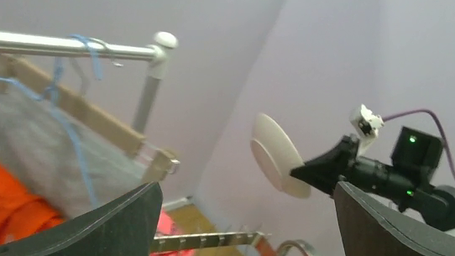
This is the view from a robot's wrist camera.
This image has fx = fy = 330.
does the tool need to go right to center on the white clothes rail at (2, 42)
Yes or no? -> No.
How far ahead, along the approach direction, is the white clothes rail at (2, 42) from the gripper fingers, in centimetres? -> Something like 16.3 cm.
